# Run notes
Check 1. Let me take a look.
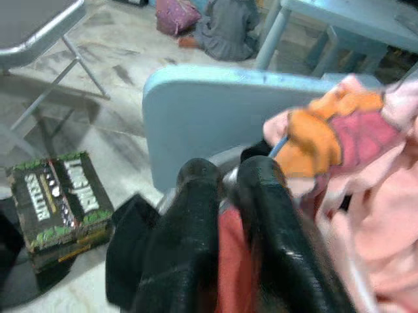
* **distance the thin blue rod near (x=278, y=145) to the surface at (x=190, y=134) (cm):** 14
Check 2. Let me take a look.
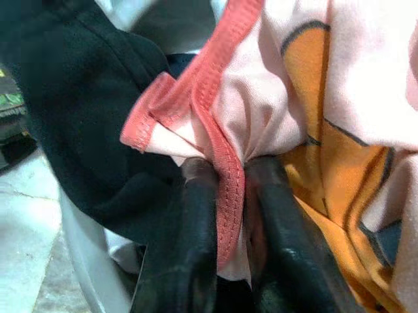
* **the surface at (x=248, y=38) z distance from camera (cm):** 8
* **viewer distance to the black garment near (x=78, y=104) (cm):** 11
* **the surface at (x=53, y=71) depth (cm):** 11
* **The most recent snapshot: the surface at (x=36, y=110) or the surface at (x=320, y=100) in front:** surface at (x=320, y=100)
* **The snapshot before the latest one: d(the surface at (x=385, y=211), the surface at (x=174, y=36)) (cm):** 157
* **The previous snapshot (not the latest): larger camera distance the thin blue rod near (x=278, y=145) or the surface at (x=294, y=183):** thin blue rod near (x=278, y=145)
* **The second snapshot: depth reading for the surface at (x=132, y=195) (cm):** 12
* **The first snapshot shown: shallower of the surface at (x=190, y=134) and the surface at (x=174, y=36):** surface at (x=190, y=134)
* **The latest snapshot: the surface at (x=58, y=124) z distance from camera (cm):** 12
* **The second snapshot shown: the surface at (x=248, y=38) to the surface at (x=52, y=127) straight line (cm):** 9
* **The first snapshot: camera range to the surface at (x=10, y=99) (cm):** 99
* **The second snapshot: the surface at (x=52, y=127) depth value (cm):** 12
